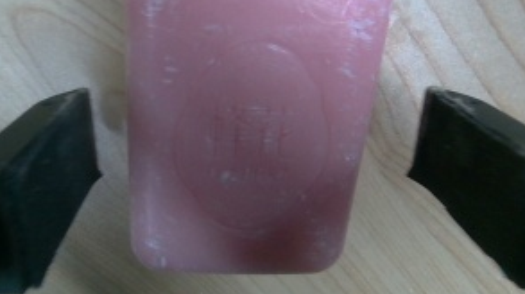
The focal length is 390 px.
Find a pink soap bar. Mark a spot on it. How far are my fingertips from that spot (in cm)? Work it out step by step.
Where the fingertips would meet: at (264, 119), depth ≈ 11.2 cm
Pink soap bar: at (257, 29), depth ≈ 6.0 cm
Forward = object depth - fingertip depth = 6.0 - 11.2 = -5.2 cm
Right of the fingertips ≈ -0.5 cm
Down from the fingertips ≈ -1.7 cm
Distance = √(forward² + right² + down²) = √((-5.2)² + (-0.5)² + (-1.7)²) = 5.5 cm
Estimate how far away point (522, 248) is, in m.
0.065
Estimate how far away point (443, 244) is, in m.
0.125
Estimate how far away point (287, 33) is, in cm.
6.0
